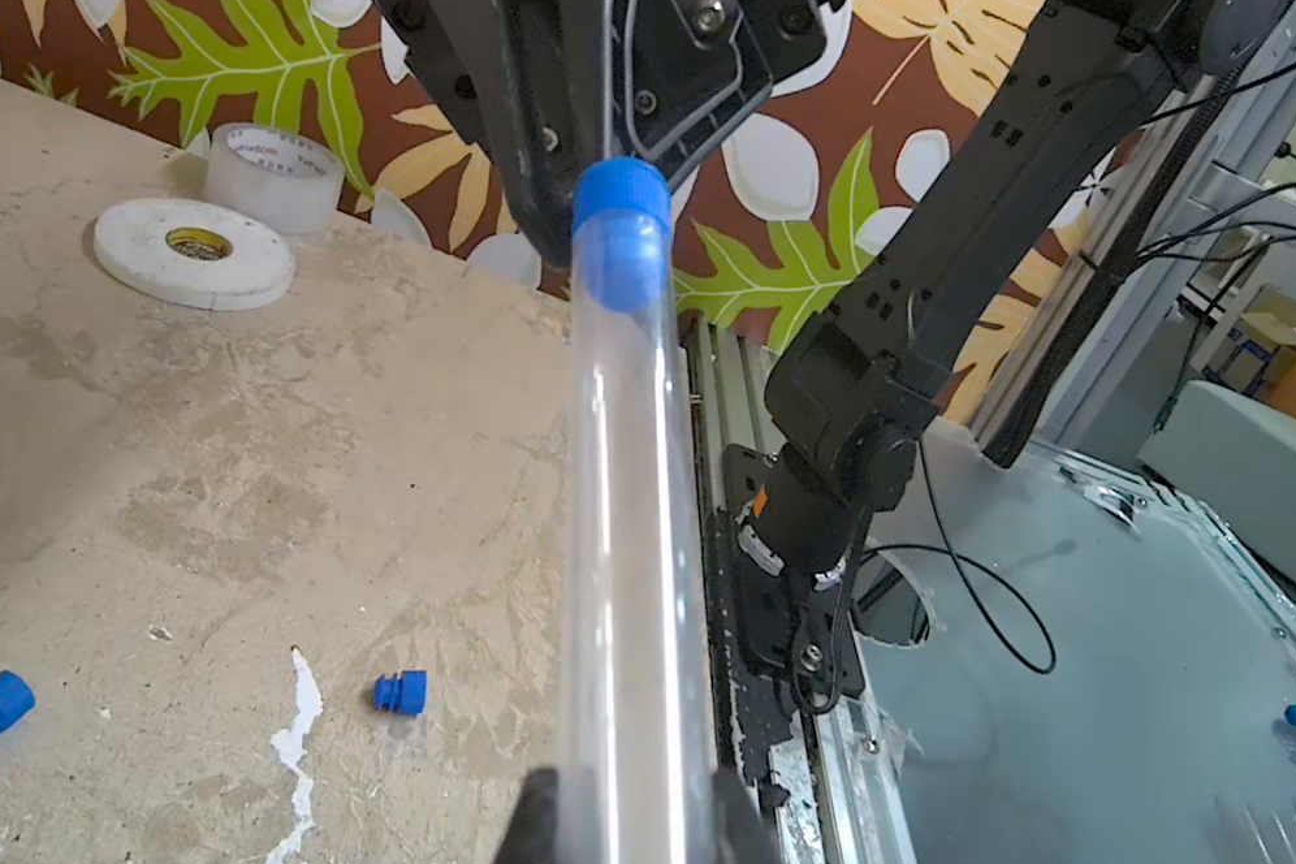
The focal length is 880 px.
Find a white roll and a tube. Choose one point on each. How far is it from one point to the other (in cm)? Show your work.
White roll: pixel (180, 249), depth ≈ 58.2 cm
Tube: pixel (630, 660), depth ≈ 8.5 cm
Difference across the image ≈ 30.9 cm
Depth difference = 58.2 - 8.5 = 49.7 cm
Distance = sqrt(difference across the image^2 + depth difference^2) = sqrt(30.9^2 + 49.7^2) = 58.5 cm
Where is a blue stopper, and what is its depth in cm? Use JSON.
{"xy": [5, 699], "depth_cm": 29.9}
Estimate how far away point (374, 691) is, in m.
0.369
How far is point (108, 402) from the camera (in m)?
0.452
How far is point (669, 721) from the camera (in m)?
0.081
